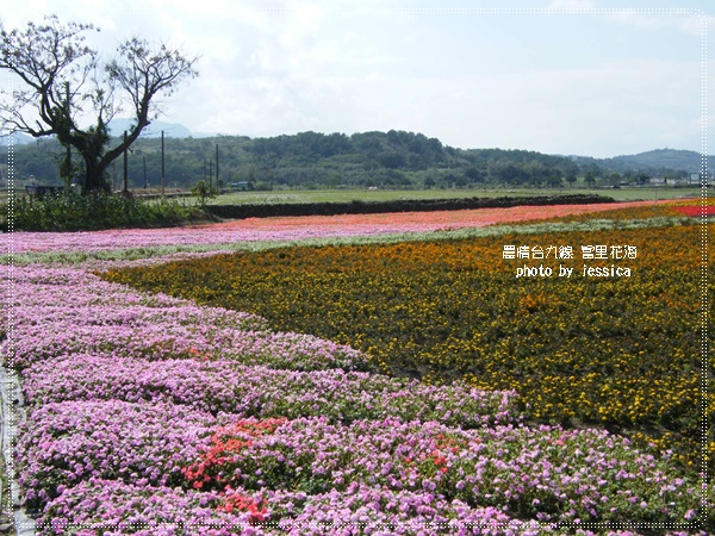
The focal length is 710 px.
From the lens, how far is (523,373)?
9242mm

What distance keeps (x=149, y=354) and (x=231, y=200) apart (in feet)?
143

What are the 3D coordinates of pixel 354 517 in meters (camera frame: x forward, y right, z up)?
(5.41, -0.02, -1.89)

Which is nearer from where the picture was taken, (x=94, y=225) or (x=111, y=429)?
(x=111, y=429)

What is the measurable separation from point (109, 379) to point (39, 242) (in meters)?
17.4

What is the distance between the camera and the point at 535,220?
27.5 m

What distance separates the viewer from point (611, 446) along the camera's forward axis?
7.01m

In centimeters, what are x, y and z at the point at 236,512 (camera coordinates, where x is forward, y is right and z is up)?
(566, -96, -195)

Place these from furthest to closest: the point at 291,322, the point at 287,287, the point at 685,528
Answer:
the point at 287,287
the point at 291,322
the point at 685,528

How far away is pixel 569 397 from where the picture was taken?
830cm

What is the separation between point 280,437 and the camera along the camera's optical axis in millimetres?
6906

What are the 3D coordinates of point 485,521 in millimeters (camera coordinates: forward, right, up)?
(5406, 971, -1920)

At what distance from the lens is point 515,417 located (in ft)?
26.2

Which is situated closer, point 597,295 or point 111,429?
point 111,429

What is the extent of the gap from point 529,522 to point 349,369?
441 cm

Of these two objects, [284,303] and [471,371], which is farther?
[284,303]

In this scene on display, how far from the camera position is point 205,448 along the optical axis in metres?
6.75

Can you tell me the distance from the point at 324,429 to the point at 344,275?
326 inches

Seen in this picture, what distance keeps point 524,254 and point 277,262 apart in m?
6.14

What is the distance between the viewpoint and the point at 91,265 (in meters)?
18.8

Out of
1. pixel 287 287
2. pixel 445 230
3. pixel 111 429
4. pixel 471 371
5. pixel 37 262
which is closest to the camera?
pixel 111 429

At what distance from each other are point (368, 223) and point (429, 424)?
26517 mm

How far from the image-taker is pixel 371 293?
13594 millimetres
